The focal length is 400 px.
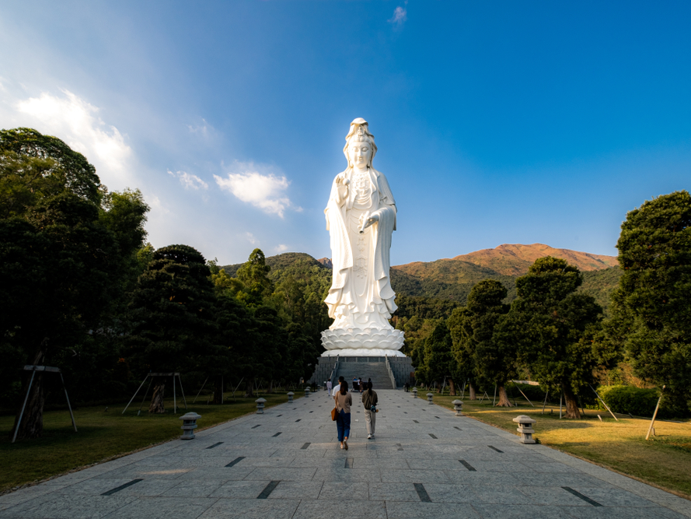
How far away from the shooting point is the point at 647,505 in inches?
197

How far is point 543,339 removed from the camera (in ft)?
44.4

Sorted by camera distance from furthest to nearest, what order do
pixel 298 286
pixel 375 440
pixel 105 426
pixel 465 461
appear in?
pixel 298 286, pixel 105 426, pixel 375 440, pixel 465 461

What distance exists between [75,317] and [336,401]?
7435 mm

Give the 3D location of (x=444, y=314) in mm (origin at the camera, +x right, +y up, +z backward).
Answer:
(16204, -9038, -65985)

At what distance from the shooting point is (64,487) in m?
5.63

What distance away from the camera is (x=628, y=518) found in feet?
14.9

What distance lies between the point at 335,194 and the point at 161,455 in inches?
1140

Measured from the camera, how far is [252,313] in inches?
994

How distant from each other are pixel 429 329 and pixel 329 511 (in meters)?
44.6

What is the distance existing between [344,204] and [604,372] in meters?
25.0

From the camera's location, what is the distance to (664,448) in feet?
27.7

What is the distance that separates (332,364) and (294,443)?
23.5 m

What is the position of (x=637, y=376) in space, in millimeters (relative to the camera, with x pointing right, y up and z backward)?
(6405, -2553, -8752)

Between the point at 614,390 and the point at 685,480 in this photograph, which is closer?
the point at 685,480

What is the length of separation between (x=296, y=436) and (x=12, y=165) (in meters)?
18.5

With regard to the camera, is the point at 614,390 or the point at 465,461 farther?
the point at 614,390

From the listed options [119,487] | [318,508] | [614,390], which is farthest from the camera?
[614,390]

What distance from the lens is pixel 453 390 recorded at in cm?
2685

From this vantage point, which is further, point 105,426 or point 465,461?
point 105,426

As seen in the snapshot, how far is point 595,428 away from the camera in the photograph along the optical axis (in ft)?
37.3

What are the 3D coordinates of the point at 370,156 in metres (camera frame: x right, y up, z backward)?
(2.26, 9.30, -36.37)

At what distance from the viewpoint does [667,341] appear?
831 centimetres
